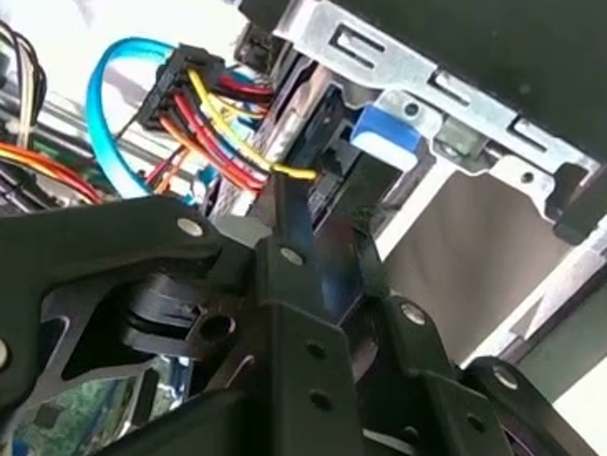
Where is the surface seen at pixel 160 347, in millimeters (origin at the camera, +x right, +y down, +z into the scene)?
(-25, 21, 113)

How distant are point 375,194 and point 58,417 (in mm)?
324

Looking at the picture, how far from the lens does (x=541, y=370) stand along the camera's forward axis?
0.607 ft

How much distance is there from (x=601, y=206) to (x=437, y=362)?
0.247 feet

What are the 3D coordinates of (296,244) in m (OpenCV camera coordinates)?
(-0.002, 0.003, 0.125)

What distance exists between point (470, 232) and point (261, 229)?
16.2 centimetres

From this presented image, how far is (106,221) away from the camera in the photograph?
3.97 inches

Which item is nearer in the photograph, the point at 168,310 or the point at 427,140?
the point at 168,310

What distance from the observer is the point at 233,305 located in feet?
0.38

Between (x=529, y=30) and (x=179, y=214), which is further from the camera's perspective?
(x=529, y=30)

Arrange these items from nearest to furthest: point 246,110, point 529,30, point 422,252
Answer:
point 529,30, point 246,110, point 422,252

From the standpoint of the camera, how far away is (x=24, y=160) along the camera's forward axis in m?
0.23

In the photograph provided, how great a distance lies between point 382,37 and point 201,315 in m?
0.07

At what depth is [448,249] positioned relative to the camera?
0.28m

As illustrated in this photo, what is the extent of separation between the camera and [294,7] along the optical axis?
0.458 feet

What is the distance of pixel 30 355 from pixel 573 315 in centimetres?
14.6

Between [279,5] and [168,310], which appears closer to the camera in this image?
[168,310]

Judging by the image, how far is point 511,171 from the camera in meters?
0.17

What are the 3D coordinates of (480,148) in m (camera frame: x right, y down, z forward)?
(0.044, -0.020, 0.168)

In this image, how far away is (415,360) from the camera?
111 mm

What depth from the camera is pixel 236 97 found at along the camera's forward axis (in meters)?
0.21

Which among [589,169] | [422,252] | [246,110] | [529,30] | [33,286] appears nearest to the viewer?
[33,286]

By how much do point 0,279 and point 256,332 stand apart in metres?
0.04
